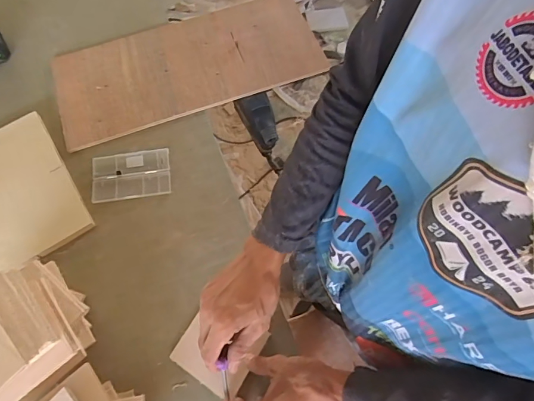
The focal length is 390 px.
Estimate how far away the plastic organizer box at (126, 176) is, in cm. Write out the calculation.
Edge pixels: (92, 181), (170, 170)
True span ≈ 13.0 cm
Span in the image = √((170 − 92)² + (181 − 170)²) = 79 px
Distance = focal length × true span ÷ span in the image = 390 × 13.0 ÷ 79 = 64.2 cm
